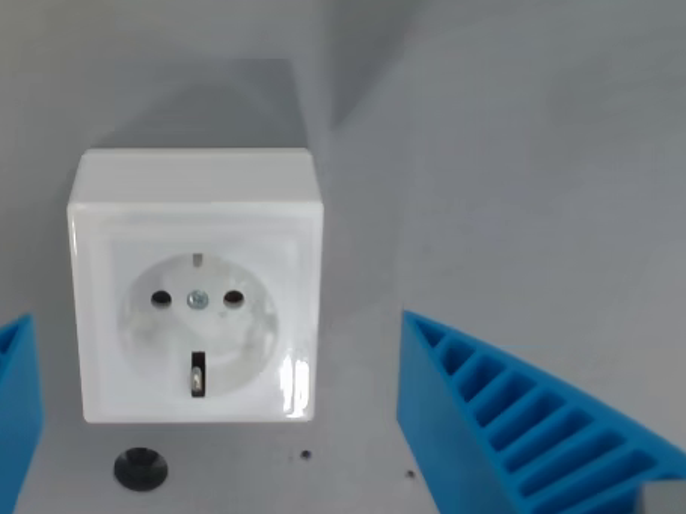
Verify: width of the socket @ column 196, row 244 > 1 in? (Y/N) Y
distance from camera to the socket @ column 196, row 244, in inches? 8.5
